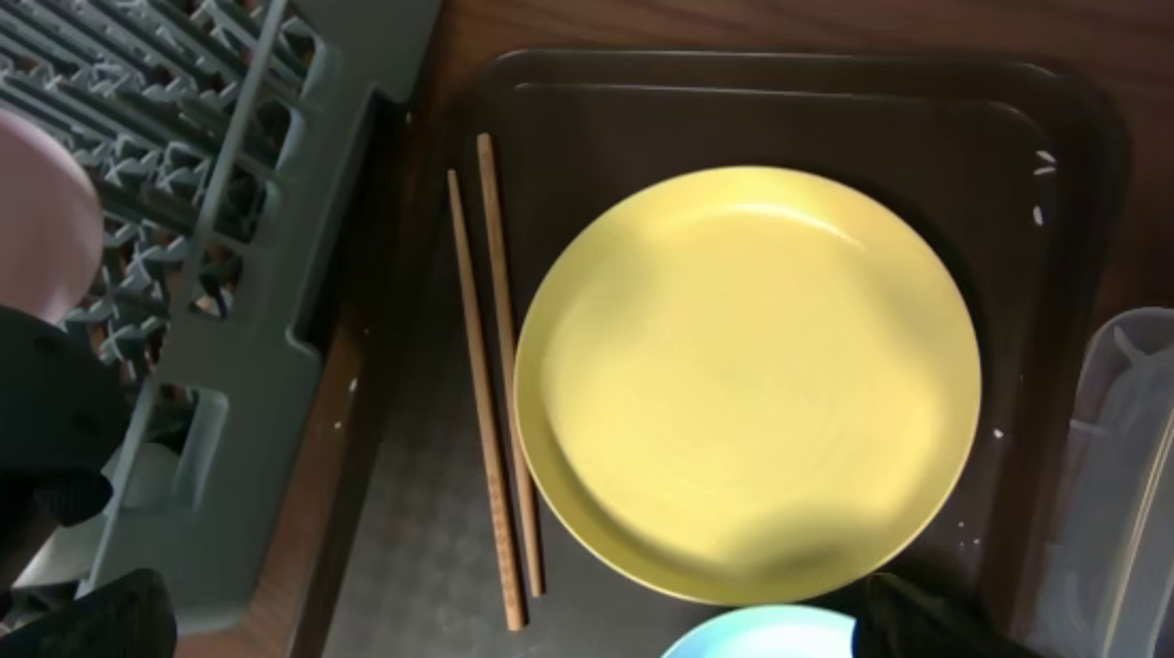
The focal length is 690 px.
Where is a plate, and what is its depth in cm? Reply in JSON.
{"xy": [751, 352], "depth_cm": 30.5}
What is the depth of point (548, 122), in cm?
36.9
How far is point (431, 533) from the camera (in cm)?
35.2
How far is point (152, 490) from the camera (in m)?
0.33
